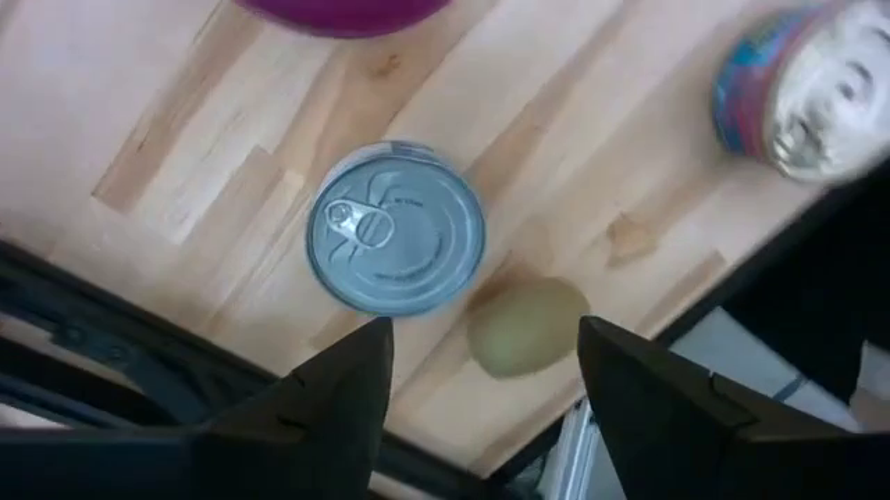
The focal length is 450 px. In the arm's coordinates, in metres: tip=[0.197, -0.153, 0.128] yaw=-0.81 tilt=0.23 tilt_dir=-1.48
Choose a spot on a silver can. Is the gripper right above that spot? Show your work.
Silver can: pixel (397, 228)
Spot straight below the gripper: (427, 183)
Error right in the image ≈ -0.015 m
Error up in the image ≈ -0.022 m
Image right, in the arm's axes = (cos(yaw), sin(yaw)) = (cos(-0.81), sin(-0.81)) = (0.689, -0.724)
Image up, in the arm's axes = (-sin(yaw), cos(yaw)) = (0.724, 0.689)
Move = error right × image right + error up × image up = -0.015 × (0.689, -0.724) + (-0.022) × (0.724, 0.689) = (-0.026, -0.004) m
Goal = tip + move = (0.197, -0.153) + (-0.026, -0.004) = (0.171, -0.157) m
Length of the move = √((-0.026)² + (-0.004)²) = 0.026 m
Lined up (within 0.02 m)? 0.026 ≥ 0.02, so no
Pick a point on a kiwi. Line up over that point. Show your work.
Kiwi: pixel (526, 325)
Spot straight below the gripper: (427, 183)
Error right in the image ≈ 0.051 m
Error up in the image ≈ -0.082 m
Image right, in the arm's axes = (cos(yaw), sin(yaw)) = (cos(-0.81), sin(-0.81)) = (0.689, -0.724)
Image up, in the arm's axes = (-sin(yaw), cos(yaw)) = (0.724, 0.689)
Move = error right × image right + error up × image up = 0.051 × (0.689, -0.724) + (-0.082) × (0.724, 0.689) = (-0.024, -0.093) m
Goal = tip + move = (0.197, -0.153) + (-0.024, -0.093) = (0.173, -0.246) m
Length of the move = √((-0.024)² + (-0.093)²) = 0.096 m
Lined up before the move (within 0.02 m)? 0.096 ≥ 0.02, so no
